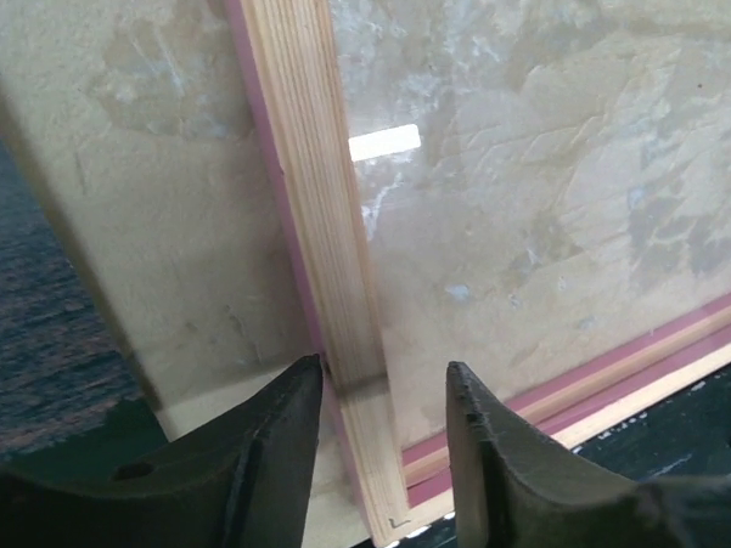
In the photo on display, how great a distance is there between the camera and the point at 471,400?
0.349 ft

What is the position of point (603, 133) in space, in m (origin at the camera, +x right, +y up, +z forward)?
(0.076, 0.045, 0.161)

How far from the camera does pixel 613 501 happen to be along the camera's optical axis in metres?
0.038

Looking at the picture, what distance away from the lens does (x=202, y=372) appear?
0.477ft

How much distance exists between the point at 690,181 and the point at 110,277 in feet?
0.645

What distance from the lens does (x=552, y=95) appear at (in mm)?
147

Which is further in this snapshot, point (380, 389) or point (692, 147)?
point (692, 147)

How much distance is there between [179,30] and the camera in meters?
0.107

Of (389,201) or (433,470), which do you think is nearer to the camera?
(389,201)

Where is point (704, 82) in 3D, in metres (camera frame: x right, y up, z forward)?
(0.115, 0.065, 0.167)

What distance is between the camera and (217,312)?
139mm

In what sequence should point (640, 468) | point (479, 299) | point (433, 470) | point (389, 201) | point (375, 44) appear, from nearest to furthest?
point (375, 44)
point (389, 201)
point (479, 299)
point (433, 470)
point (640, 468)

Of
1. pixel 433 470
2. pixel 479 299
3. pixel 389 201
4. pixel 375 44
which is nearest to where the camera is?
pixel 375 44

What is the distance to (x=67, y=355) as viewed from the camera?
0.410ft

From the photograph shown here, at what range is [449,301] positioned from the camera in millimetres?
169

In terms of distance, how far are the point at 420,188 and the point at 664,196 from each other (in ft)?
0.348

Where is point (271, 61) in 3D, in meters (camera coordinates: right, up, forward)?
(-0.018, 0.041, 0.102)

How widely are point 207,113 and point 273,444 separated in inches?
2.78

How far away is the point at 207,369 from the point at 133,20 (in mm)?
86

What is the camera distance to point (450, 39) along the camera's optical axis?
12.8cm

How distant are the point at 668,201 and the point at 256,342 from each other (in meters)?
0.158

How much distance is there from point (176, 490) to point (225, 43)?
0.088m

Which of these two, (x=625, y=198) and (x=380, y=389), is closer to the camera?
(x=380, y=389)
